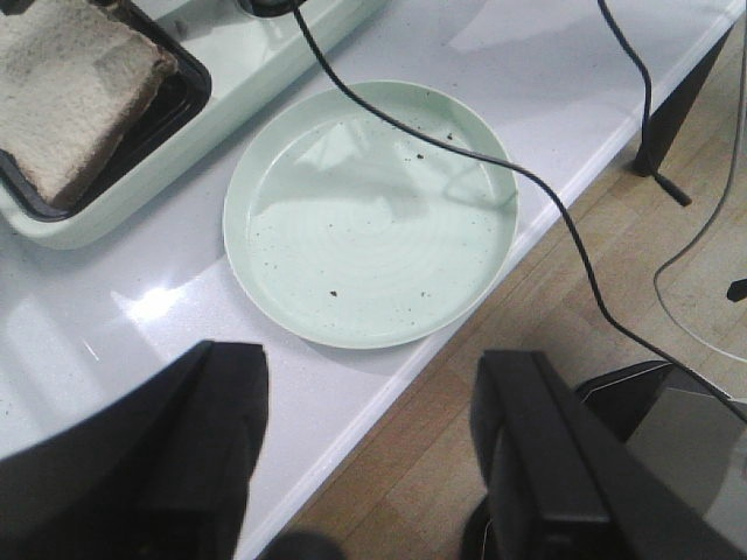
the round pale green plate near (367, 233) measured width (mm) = 179
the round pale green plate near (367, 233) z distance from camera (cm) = 37
